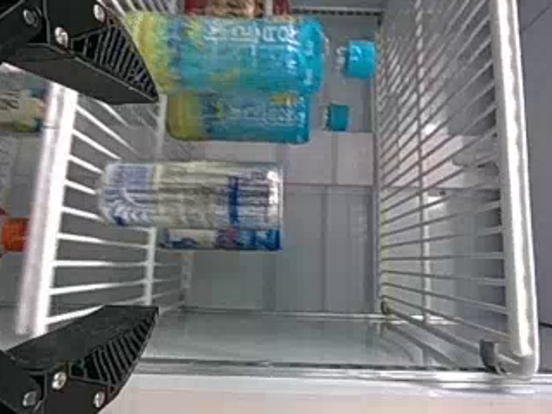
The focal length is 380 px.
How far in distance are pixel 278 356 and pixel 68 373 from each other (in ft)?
0.61

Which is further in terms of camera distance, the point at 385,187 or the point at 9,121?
the point at 385,187

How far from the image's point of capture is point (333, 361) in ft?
0.86

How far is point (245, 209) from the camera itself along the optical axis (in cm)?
27.0

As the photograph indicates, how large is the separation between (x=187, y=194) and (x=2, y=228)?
270mm

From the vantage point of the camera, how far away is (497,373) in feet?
0.76

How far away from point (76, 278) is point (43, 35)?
523mm

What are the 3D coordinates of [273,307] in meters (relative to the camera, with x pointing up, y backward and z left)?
(-0.147, -0.548, 0.003)

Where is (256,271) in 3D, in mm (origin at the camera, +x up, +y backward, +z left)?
(-96, -557, 29)

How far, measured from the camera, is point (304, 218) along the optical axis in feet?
1.87

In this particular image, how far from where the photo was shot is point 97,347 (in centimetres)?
12.7

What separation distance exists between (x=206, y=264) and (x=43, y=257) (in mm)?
344

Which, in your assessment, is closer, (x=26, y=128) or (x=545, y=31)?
(x=26, y=128)

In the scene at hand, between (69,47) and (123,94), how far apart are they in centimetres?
4.6

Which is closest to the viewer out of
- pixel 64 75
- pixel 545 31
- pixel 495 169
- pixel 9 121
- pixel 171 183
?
pixel 64 75

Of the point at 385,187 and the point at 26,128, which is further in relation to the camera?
the point at 385,187

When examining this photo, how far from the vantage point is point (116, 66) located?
0.15 metres

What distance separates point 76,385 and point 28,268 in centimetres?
12.9

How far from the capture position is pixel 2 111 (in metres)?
0.42

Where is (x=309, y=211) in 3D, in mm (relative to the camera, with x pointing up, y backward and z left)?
(-7, -570, -52)

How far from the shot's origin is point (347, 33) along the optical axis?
23.40 inches

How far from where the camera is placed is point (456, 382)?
0.753 feet

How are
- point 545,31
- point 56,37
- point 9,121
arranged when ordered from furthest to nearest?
point 545,31 → point 9,121 → point 56,37
